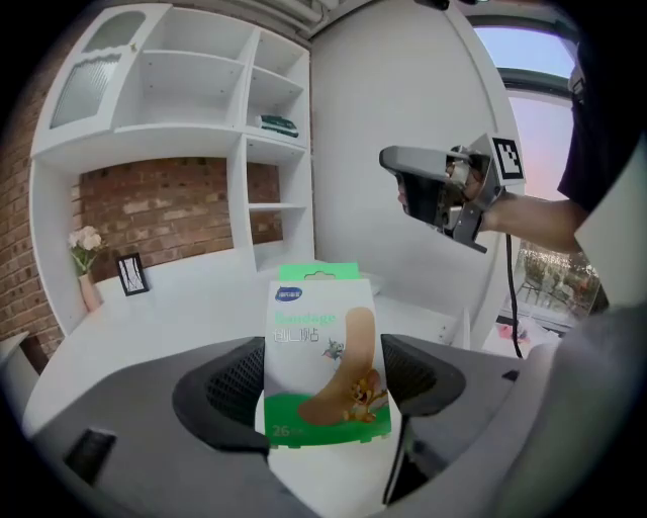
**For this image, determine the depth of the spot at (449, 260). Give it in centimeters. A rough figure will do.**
Looks like 64 cm.

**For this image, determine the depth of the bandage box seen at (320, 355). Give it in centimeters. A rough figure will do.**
Looks like 7 cm.

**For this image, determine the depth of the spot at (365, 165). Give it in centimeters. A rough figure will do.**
Looks like 80 cm.

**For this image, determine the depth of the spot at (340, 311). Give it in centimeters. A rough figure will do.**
Looks like 9 cm.

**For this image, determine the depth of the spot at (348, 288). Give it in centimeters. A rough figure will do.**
Looks like 10 cm.

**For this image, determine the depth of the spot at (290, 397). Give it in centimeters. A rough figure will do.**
Looks like 6 cm.

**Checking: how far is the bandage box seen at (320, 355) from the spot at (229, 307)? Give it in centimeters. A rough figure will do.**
roughly 38 cm

